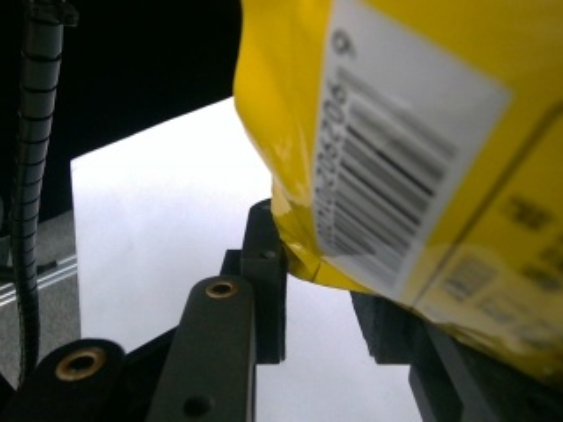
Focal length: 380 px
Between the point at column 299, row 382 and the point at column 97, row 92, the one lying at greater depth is the point at column 97, row 92.
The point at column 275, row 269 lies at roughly 8 centimeters from the camera.
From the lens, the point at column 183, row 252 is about 28 centimeters away.
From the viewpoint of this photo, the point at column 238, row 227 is 28 centimeters away.
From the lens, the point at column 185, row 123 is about 39 centimeters away.
